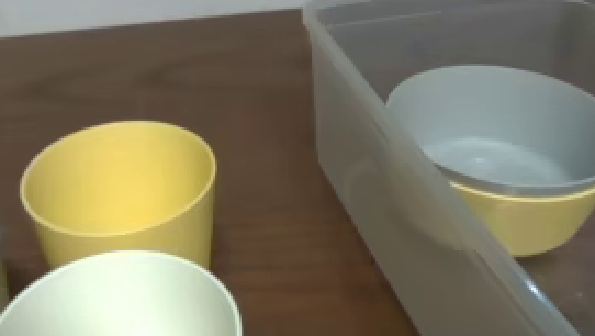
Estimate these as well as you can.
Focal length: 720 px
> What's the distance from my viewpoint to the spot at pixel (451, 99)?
15.6 inches
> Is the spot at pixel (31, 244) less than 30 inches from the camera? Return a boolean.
true
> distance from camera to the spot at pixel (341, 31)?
15.4 inches
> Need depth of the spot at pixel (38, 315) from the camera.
8.8 inches
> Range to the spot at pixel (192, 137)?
11.6 inches
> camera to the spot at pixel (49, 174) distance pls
11.2 inches
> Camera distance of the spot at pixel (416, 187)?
10.6 inches
